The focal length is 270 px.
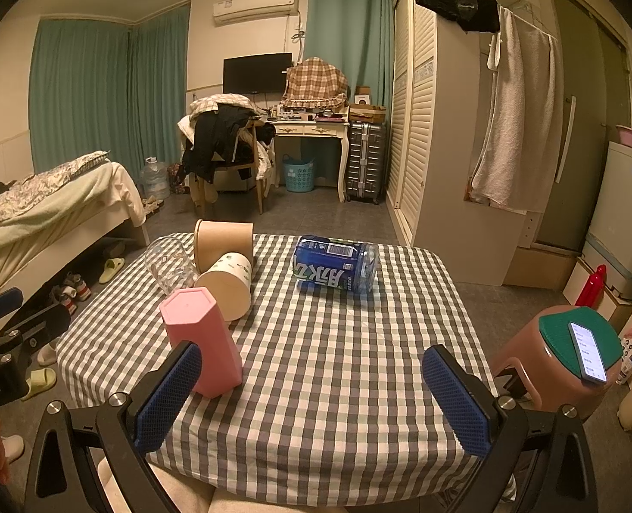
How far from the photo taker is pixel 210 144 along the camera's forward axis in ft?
4.63

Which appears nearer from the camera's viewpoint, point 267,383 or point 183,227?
point 267,383

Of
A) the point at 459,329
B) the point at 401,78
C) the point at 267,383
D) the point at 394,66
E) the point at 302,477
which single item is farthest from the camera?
the point at 394,66

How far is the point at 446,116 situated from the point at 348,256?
0.95m

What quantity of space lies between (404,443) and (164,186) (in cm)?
289.2

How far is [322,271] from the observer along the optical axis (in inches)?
13.84

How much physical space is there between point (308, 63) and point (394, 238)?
1.84m

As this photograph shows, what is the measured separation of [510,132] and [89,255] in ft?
8.28

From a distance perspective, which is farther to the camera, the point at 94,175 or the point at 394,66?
the point at 394,66

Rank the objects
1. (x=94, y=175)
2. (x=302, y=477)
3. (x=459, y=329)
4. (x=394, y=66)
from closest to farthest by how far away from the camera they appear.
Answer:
(x=302, y=477)
(x=459, y=329)
(x=94, y=175)
(x=394, y=66)

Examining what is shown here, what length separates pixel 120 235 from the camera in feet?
4.92

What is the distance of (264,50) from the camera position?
6.692 ft

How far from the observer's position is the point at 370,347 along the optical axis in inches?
11.06

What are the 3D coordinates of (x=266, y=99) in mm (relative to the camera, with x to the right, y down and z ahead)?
(-491, -1569, 2287)

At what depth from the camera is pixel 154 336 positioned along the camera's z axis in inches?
10.92

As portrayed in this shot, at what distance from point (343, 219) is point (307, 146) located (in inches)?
38.80

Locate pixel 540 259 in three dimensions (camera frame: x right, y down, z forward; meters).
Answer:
(1.292, 0.000, 1.129)

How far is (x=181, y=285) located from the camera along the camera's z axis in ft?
1.07

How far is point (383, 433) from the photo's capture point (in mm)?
190

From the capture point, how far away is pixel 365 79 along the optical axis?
2.09m

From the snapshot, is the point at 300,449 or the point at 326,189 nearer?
the point at 300,449

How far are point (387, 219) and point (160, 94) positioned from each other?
307.5 cm

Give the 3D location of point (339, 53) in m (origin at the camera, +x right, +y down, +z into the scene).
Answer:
(0.223, -1.935, 1.979)
